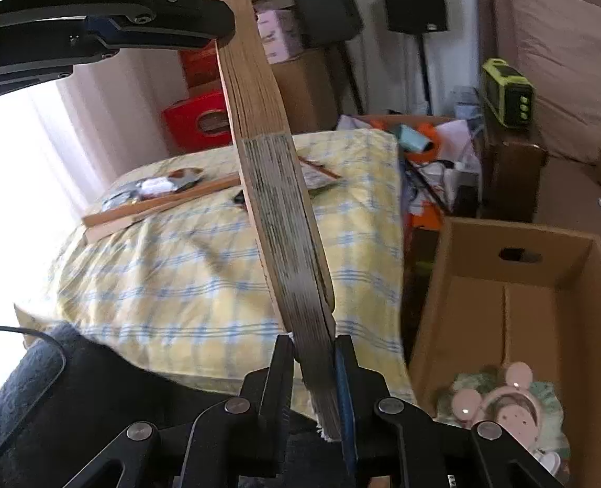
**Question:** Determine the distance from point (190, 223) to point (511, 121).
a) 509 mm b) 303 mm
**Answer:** a) 509 mm

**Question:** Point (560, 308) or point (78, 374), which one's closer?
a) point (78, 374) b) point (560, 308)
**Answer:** a) point (78, 374)

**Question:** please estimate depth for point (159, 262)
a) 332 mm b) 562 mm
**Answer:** a) 332 mm

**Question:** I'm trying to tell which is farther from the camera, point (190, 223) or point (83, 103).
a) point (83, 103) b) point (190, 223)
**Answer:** a) point (83, 103)

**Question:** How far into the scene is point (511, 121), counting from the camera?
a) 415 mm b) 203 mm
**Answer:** a) 415 mm

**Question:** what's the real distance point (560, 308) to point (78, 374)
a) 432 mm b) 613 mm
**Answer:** b) 613 mm

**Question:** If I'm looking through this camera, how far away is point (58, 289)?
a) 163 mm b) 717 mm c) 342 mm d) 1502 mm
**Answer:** c) 342 mm

